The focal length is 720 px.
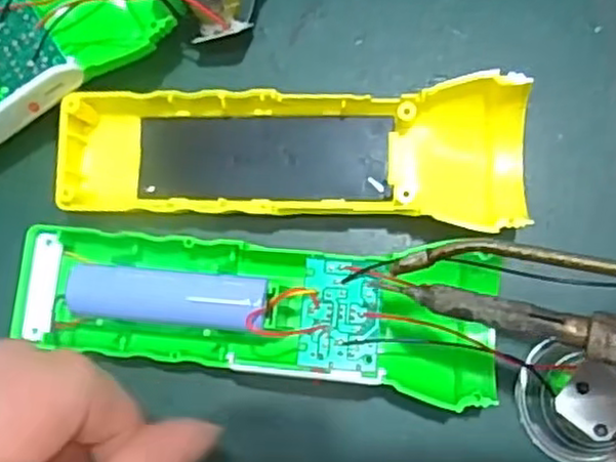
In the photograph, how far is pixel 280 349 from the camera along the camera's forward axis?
249 mm

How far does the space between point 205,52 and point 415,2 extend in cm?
8.3

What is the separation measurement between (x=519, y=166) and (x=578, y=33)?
0.058 meters

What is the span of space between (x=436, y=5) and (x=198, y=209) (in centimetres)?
11.9

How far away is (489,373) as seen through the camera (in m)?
0.240

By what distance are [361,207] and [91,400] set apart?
0.376 feet

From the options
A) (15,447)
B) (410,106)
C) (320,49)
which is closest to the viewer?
(15,447)

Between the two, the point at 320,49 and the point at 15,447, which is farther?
the point at 320,49

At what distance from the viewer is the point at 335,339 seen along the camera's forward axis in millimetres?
231

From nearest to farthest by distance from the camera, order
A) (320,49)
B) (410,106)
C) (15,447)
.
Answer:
(15,447), (410,106), (320,49)

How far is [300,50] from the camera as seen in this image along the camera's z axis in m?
0.276

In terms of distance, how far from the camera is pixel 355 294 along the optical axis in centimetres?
23.2

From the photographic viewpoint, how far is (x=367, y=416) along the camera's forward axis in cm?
25.2

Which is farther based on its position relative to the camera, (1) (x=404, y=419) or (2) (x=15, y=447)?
(1) (x=404, y=419)

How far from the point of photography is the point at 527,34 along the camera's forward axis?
0.269 metres

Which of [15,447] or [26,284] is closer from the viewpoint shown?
[15,447]

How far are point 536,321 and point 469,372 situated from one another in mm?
61

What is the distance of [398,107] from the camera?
24.4cm

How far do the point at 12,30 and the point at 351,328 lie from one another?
15.8cm

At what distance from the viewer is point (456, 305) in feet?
0.637

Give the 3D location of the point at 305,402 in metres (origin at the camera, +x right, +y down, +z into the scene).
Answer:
(-0.001, 0.060, 0.254)

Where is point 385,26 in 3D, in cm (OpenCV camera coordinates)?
(3.0, -7.8, 27.3)

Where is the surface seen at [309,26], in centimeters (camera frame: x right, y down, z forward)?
(0.0, -7.9, 27.6)
